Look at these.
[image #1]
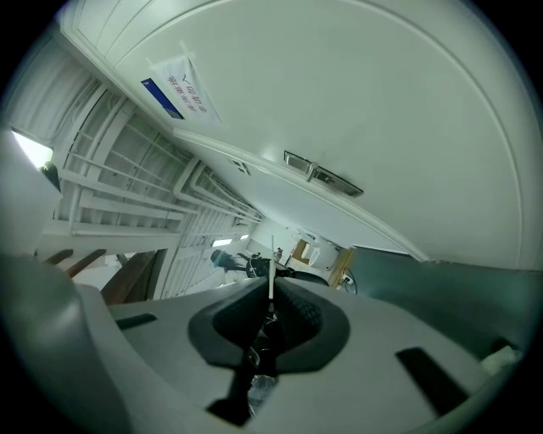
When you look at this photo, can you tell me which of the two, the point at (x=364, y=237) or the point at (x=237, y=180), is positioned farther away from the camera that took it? Looks like the point at (x=237, y=180).
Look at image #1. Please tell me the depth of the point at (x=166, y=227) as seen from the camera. Roughly 1.59 m from the viewpoint.
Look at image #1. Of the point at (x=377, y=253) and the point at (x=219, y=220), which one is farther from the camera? Looks like the point at (x=219, y=220).
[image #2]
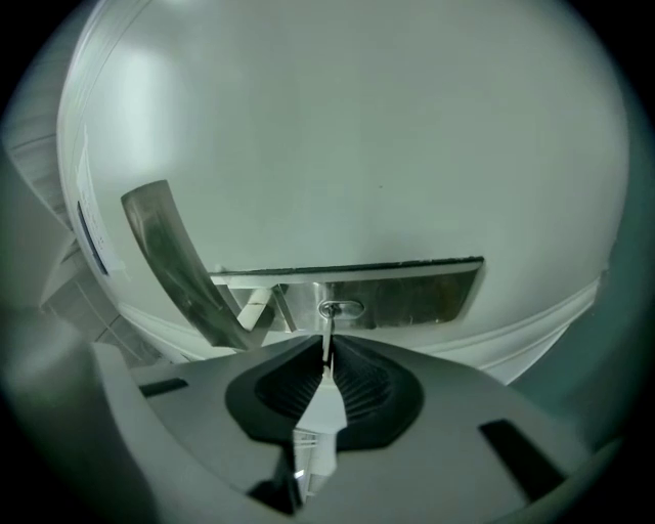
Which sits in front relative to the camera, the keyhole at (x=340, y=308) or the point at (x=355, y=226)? That would be the point at (x=355, y=226).
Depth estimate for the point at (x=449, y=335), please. 0.14 m.
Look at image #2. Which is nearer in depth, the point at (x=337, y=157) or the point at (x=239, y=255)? The point at (x=337, y=157) is in front.
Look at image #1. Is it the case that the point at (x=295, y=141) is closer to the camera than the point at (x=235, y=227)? Yes.
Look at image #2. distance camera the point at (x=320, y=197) Approximately 0.09 m.
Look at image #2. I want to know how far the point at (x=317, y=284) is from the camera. Looks like 0.12 m.
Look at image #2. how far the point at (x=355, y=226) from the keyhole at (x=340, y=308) Around 0.07 m, point to point.
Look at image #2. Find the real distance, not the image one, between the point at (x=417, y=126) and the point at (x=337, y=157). Estimated: 0.05 m.
